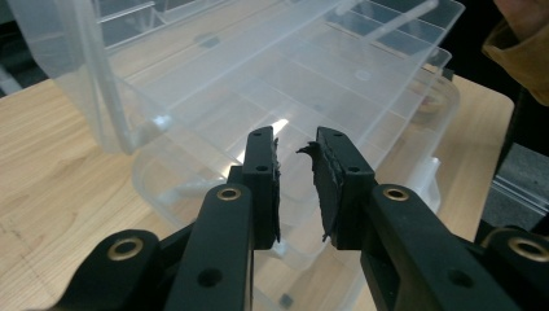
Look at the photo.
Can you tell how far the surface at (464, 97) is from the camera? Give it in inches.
19.2 inches
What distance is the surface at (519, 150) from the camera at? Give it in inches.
51.4 inches
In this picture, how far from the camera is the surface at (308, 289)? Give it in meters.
0.267 meters
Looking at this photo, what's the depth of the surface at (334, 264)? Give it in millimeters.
284 millimeters
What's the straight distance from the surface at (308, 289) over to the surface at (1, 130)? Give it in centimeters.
42.9 centimeters
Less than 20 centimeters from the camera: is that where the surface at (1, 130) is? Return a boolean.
false
